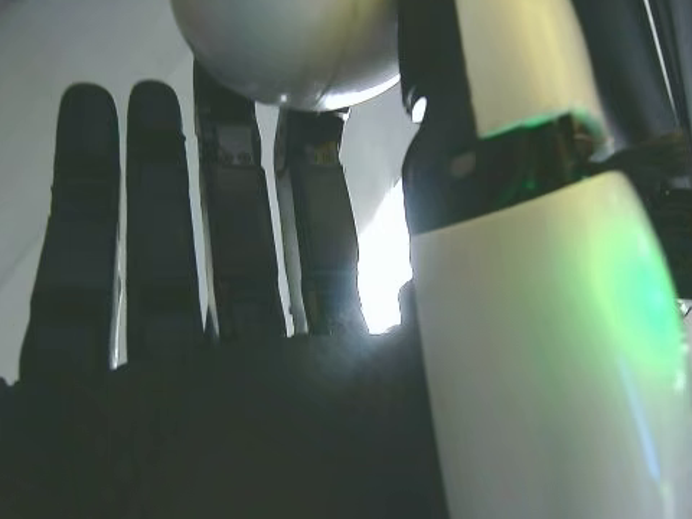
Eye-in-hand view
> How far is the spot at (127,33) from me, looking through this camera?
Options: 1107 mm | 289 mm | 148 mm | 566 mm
289 mm
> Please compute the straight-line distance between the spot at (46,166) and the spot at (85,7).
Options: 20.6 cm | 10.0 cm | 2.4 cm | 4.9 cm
10.0 cm
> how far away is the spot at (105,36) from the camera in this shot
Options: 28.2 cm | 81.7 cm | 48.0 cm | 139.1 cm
28.2 cm
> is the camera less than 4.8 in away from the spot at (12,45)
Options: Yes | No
No
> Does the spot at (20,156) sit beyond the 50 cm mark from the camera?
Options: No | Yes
No
